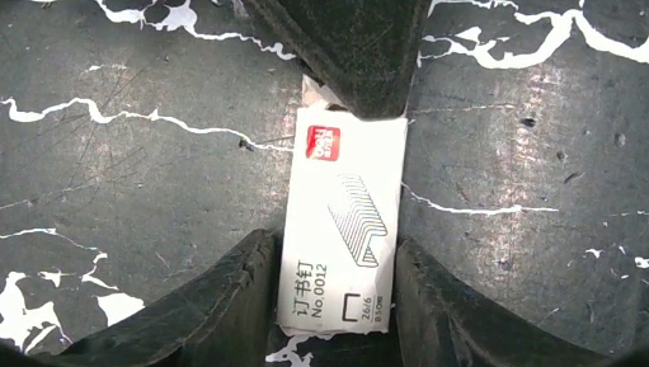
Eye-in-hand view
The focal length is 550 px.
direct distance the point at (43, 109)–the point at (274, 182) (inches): 3
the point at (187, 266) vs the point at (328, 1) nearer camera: point at (328, 1)
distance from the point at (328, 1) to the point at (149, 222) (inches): 3
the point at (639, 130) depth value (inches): 6
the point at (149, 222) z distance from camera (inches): 6
